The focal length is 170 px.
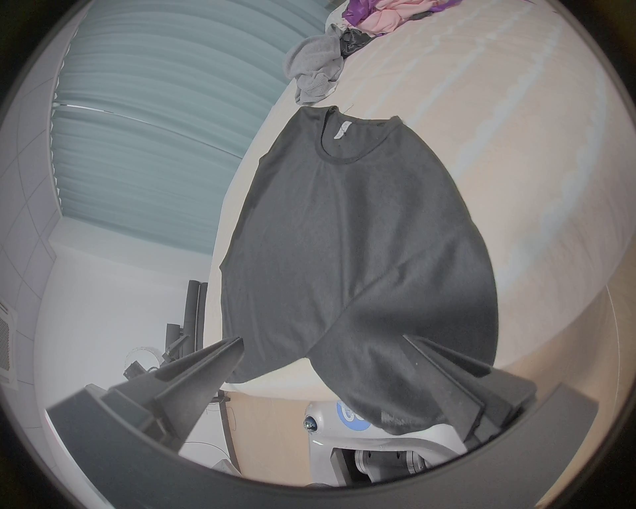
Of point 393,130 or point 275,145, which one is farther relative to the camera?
point 275,145

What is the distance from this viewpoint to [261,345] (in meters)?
0.255

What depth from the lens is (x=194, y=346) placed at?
1623 millimetres

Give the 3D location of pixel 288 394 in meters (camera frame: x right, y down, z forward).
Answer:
(-0.043, 0.205, 0.206)

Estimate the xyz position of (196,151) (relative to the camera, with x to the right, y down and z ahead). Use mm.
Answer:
(-1137, -963, 1258)

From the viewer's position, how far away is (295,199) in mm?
268

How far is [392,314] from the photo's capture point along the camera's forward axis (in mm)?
111

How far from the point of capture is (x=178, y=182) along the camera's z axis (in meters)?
1.423

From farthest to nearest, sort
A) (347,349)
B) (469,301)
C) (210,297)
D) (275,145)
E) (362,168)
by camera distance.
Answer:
(210,297) > (275,145) > (362,168) > (347,349) > (469,301)

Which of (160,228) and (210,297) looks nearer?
(210,297)

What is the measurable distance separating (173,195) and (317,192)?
213.6 cm

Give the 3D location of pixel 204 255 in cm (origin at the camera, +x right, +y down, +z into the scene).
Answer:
(-179.1, 2.1, 242.0)

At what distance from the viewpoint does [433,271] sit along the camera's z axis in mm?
98

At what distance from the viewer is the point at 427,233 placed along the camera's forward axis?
10.7cm

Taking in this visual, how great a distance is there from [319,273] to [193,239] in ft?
8.580

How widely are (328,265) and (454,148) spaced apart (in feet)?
0.516

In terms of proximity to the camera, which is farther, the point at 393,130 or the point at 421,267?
the point at 393,130

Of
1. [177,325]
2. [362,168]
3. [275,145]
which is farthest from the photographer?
[177,325]

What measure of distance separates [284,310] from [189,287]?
8.036 ft

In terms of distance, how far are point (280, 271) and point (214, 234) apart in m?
2.364

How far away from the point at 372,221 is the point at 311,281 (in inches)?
3.70

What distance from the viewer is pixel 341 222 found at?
0.579 feet

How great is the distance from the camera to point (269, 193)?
0.367 m
